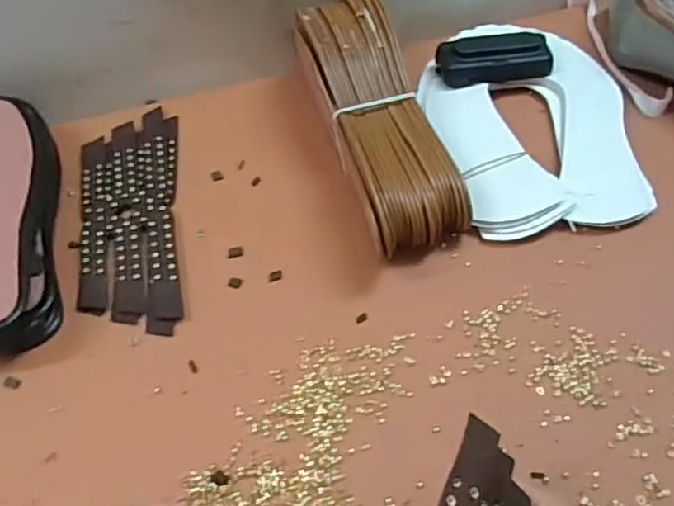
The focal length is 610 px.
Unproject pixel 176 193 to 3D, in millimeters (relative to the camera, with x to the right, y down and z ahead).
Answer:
(-131, -50, 527)

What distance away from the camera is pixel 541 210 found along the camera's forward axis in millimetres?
470

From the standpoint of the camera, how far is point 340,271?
1.560 feet

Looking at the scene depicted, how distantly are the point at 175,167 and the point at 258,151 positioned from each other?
7.2cm

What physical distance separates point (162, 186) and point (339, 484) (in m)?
0.285

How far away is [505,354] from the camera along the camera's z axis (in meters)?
0.426

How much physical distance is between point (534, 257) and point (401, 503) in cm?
21.0

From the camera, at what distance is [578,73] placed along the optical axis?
55.4 centimetres

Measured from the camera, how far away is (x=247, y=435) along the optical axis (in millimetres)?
408

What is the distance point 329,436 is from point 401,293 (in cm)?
11.8

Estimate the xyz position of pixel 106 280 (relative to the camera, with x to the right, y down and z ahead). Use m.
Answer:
(-0.170, 0.020, 0.479)

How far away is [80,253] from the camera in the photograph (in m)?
0.492

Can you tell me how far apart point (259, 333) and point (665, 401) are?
28.5 centimetres

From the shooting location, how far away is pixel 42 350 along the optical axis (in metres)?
0.455

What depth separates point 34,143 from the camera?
508 millimetres

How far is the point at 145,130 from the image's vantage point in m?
0.570

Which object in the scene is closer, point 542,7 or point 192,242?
point 192,242

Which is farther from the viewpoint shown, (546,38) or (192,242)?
(546,38)

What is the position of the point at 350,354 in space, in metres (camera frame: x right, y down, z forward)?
(0.011, 0.071, 0.434)

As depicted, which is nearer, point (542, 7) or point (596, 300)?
point (596, 300)

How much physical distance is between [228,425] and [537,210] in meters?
0.277

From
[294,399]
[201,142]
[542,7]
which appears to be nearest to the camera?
[294,399]

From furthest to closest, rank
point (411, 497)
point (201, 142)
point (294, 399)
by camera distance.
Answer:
1. point (201, 142)
2. point (294, 399)
3. point (411, 497)
